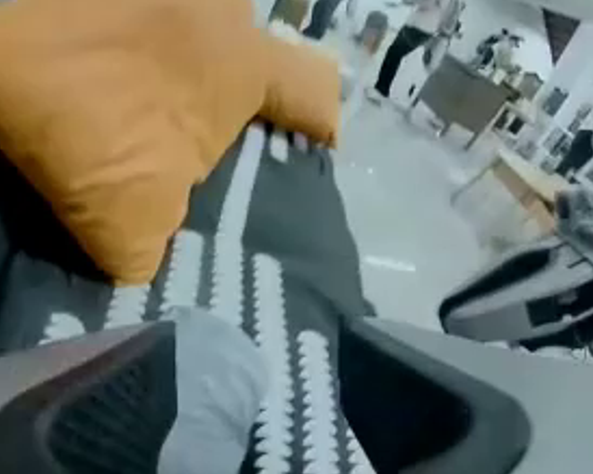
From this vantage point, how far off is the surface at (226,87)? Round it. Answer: 51 cm
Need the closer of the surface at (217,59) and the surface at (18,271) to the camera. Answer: the surface at (18,271)
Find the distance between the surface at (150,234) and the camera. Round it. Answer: 42 cm
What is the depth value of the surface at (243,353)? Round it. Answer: 41 cm
